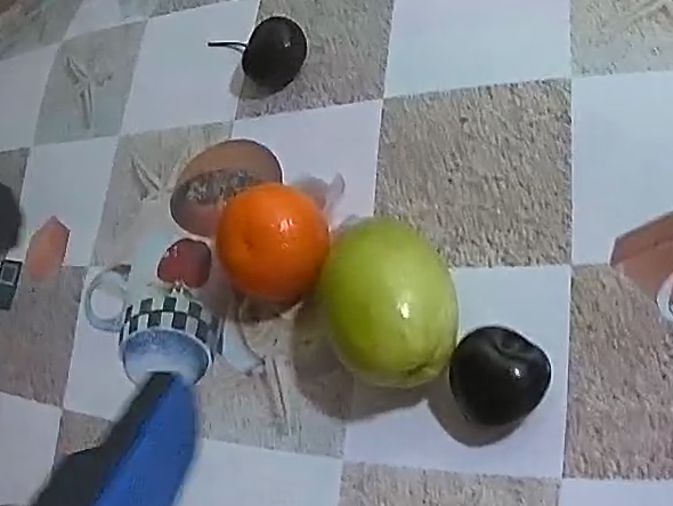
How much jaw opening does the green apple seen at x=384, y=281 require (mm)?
~35 millimetres
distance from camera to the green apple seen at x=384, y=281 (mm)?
~177 millimetres
